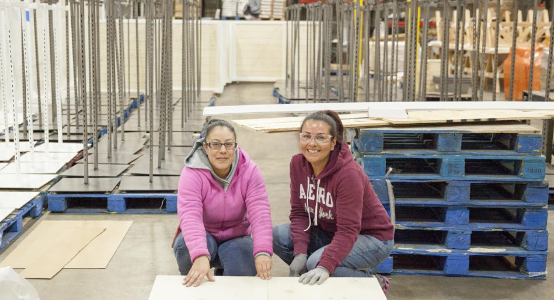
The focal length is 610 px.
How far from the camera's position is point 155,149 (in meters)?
7.00

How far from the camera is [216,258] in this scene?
139 inches

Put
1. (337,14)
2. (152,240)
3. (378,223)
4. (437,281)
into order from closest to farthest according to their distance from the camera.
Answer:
(378,223)
(437,281)
(152,240)
(337,14)

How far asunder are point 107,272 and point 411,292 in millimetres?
2017

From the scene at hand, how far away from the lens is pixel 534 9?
223 inches

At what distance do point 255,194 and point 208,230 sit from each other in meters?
0.38

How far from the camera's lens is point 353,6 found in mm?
9609

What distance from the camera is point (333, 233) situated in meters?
3.43

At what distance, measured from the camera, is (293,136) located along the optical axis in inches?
378

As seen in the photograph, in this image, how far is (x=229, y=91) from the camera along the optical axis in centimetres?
1502

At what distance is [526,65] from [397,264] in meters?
9.33

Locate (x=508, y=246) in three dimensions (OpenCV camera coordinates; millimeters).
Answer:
(1509, 631, 4008)

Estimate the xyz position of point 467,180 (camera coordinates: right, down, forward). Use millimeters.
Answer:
(1200, 193, 3861)

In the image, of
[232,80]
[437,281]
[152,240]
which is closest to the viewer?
[437,281]

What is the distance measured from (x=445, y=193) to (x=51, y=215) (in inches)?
131

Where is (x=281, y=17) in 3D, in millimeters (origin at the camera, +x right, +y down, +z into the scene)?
(124, -4007, 18609)

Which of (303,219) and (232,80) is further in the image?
(232,80)

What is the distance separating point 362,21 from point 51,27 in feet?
18.9

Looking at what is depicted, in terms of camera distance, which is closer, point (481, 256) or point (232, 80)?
point (481, 256)

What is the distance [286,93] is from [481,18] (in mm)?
8011

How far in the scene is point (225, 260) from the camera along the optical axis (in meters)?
3.41

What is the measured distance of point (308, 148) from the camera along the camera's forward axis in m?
3.17
